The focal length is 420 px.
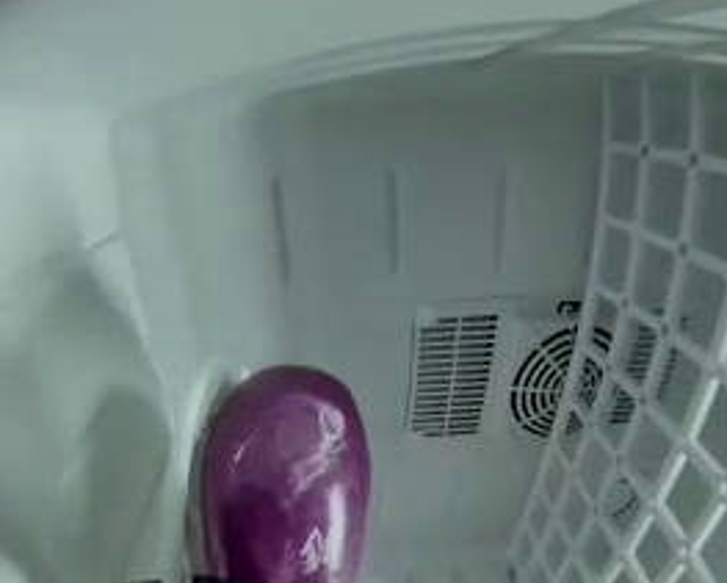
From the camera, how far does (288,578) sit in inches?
3.88

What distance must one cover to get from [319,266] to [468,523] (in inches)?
9.25

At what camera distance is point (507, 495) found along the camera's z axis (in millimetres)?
309

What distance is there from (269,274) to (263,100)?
8.9cm

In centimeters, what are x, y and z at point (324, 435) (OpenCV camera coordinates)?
(-0.9, 3.9, 11.4)

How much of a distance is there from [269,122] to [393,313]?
0.121 metres

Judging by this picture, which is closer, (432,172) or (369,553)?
(432,172)

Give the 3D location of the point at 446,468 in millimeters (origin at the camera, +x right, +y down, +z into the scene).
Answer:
(64, 120, 295)

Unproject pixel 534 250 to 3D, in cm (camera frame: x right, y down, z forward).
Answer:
(9.4, -2.4, 24.8)

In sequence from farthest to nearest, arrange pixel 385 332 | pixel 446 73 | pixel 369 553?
pixel 369 553, pixel 385 332, pixel 446 73

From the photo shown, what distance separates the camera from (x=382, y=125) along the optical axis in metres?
0.215

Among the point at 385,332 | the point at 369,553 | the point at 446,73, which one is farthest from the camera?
the point at 369,553

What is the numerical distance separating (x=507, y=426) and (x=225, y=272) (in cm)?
20.8

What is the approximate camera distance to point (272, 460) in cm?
10.5

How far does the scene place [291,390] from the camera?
11.5 cm

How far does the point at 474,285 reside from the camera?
0.824ft

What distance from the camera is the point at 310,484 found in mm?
108

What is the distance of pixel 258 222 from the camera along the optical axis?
0.216m

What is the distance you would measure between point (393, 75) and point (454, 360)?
15.8cm

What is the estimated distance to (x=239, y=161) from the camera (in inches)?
7.95

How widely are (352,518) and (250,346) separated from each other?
140 mm

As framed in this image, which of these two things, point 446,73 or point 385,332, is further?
point 385,332

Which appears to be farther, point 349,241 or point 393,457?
point 393,457
